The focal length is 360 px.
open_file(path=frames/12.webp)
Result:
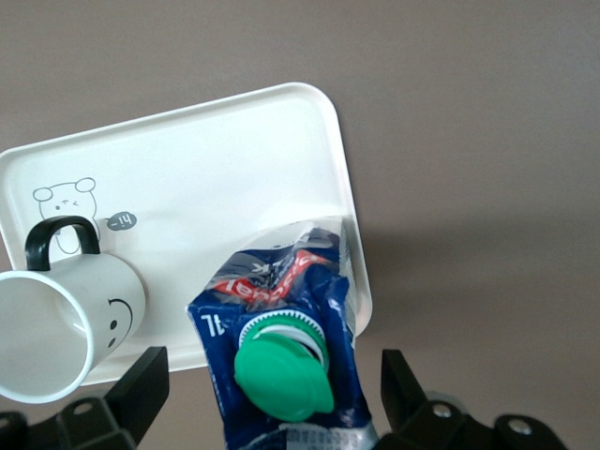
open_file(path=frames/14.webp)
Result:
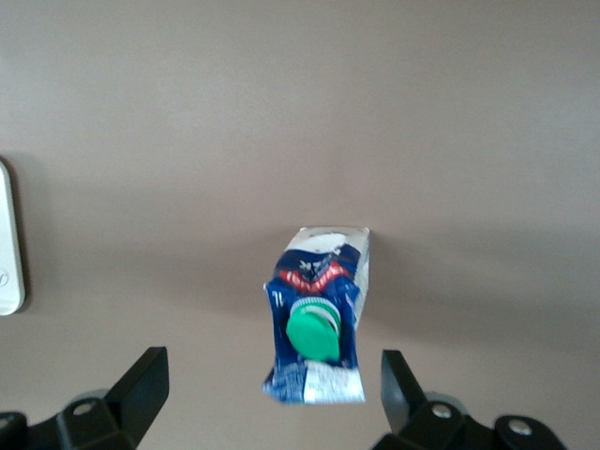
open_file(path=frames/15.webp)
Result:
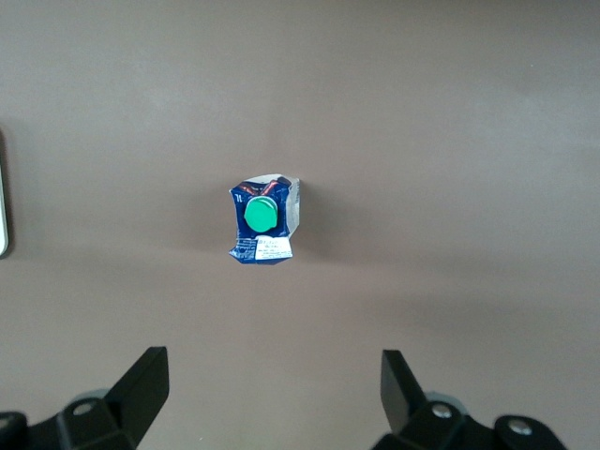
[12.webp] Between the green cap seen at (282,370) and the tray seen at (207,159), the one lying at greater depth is the tray.
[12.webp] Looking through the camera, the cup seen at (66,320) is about 0.324 m away.
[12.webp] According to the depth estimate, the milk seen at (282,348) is 0.113 m from the camera.
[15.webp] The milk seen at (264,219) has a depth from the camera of 0.348 m.
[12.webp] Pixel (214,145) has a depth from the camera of 0.307 m.
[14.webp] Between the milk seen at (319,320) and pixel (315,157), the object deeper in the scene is pixel (315,157).
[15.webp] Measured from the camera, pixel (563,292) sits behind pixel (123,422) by 0.442 m.
